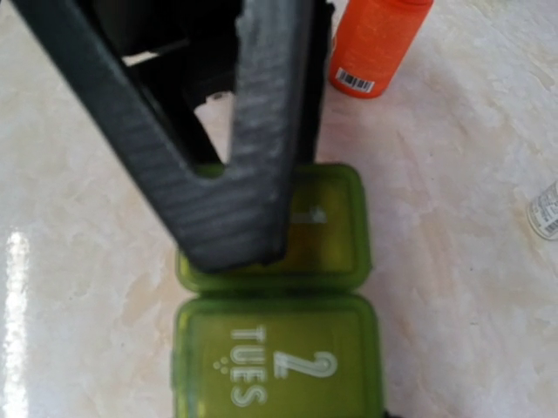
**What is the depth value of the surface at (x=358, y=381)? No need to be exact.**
About 3 inches

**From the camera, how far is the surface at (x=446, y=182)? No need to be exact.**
About 12 inches

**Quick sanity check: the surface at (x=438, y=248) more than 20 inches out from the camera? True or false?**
False

